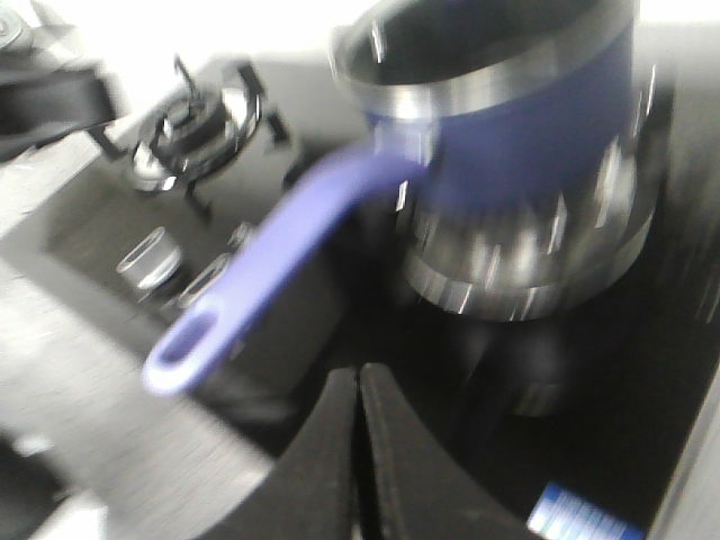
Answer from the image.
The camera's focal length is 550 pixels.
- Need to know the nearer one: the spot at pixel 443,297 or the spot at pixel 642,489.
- the spot at pixel 642,489
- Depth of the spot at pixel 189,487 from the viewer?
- 360 mm
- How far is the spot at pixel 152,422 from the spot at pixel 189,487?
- 69 mm
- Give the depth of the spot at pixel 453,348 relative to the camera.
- 368 mm
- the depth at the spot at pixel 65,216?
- 664 mm
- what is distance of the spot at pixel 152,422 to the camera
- 407 mm
